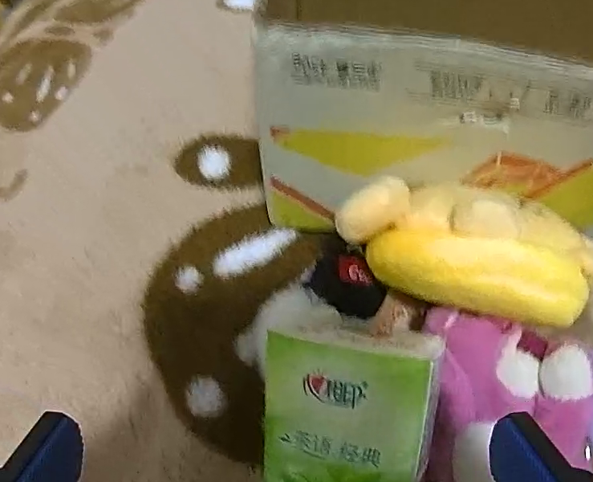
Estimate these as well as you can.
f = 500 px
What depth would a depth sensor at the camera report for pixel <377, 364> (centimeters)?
13.5 cm, roughly.
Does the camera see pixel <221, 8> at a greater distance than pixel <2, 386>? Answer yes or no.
yes
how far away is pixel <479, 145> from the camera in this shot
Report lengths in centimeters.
About 16.1 cm from the camera.
